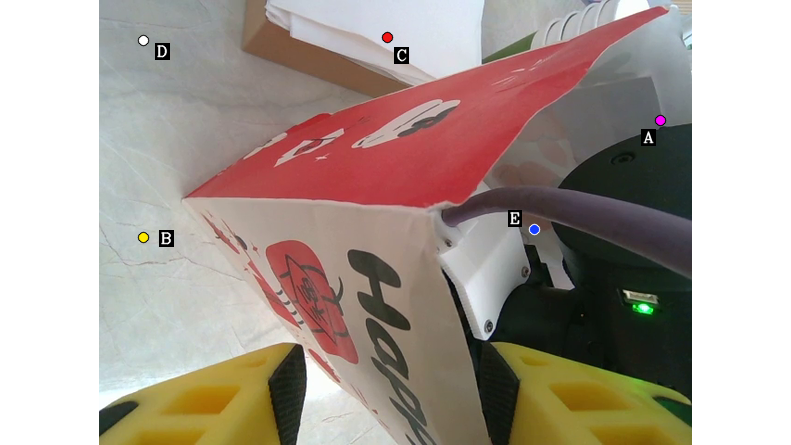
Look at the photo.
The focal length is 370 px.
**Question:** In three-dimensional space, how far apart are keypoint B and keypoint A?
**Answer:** Around 294 millimetres.

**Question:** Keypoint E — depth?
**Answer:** It's roughly 178 millimetres from the lens.

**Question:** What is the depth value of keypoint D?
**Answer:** It's roughly 244 millimetres from the lens.

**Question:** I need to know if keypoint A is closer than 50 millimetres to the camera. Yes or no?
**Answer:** No.

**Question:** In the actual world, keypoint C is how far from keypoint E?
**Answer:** approx 197 millimetres

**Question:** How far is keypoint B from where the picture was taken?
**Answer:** Approximately 248 millimetres.

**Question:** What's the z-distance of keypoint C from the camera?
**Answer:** I'd say 285 millimetres.

